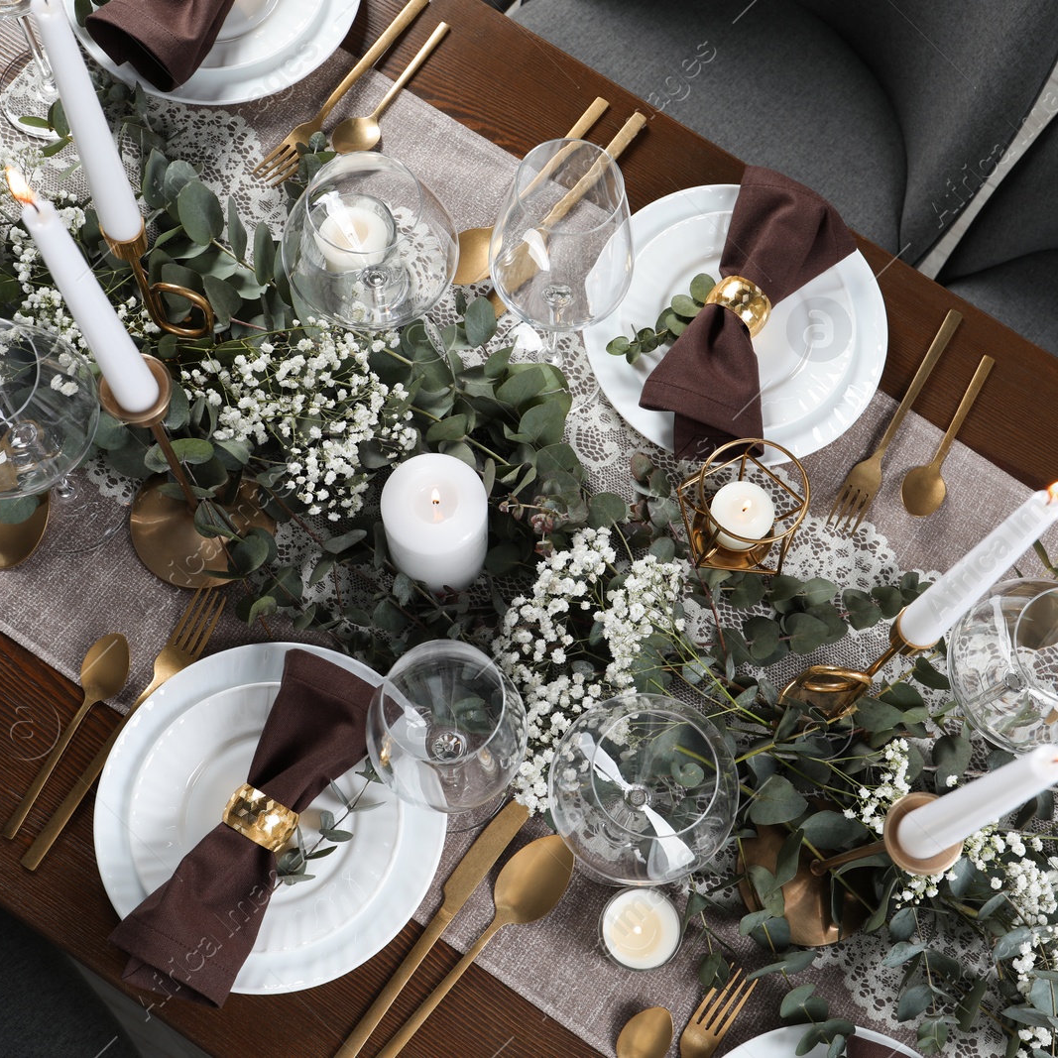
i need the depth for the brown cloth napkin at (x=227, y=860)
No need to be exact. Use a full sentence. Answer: Seen from the camera, the brown cloth napkin at (x=227, y=860) lies at a depth of 0.87 m.
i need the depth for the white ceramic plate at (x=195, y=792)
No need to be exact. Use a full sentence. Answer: Seen from the camera, the white ceramic plate at (x=195, y=792) lies at a depth of 0.92 m.
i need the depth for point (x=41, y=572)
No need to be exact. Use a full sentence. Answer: Seen from the camera, point (x=41, y=572) lies at a depth of 0.97 m.
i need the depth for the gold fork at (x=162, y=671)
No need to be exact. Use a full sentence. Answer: Seen from the camera, the gold fork at (x=162, y=671) lies at a depth of 0.95 m.
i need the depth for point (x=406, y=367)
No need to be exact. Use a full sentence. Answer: Seen from the camera, point (x=406, y=367) lies at a depth of 0.97 m.
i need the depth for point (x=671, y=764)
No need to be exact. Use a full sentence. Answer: Seen from the camera, point (x=671, y=764) lies at a depth of 0.83 m.
